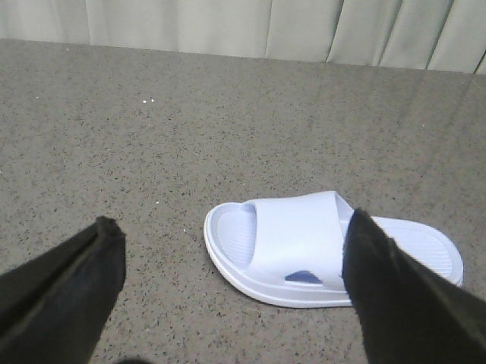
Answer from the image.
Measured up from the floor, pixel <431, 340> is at 223mm.
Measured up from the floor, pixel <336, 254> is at 49mm.
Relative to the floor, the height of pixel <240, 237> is 17mm.
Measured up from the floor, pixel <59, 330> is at 219mm.
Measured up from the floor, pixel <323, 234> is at 51mm.
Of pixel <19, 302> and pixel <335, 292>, pixel <19, 302> is higher.
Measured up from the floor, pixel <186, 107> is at 0mm.
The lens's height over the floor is 295mm.
